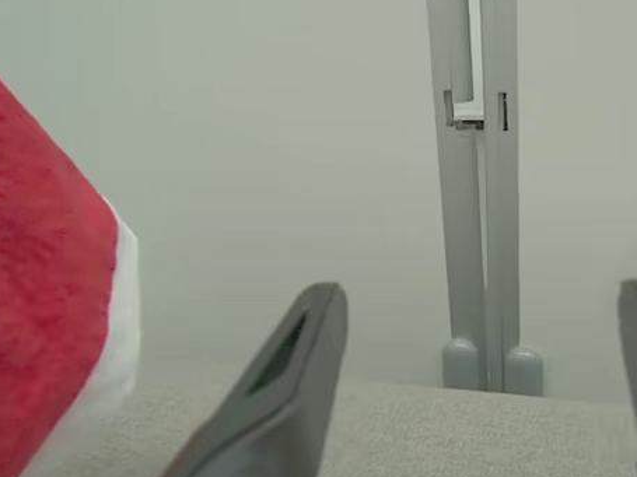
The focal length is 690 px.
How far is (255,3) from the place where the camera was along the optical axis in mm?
697

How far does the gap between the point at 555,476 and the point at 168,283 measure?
612 millimetres

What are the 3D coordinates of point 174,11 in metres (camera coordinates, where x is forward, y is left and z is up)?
(0.735, 0.140, 0.227)

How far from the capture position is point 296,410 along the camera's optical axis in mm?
90

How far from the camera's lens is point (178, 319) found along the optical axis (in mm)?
876

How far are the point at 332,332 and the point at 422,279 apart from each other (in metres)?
0.633

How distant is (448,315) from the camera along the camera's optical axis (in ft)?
2.391

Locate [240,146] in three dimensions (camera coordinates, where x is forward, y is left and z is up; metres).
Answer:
(0.759, 0.079, 0.096)

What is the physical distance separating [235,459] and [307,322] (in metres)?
0.026

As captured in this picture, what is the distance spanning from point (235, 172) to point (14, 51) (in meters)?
0.282

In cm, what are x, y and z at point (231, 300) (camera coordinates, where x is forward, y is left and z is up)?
(83.5, 9.6, -7.3)

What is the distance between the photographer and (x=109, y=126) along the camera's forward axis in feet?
2.677

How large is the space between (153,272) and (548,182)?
18.63 inches

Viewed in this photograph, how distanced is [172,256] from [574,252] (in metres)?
0.459

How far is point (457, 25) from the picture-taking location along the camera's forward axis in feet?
2.045

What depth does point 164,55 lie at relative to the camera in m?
0.756

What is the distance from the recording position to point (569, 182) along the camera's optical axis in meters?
0.616

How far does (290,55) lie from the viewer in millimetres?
700
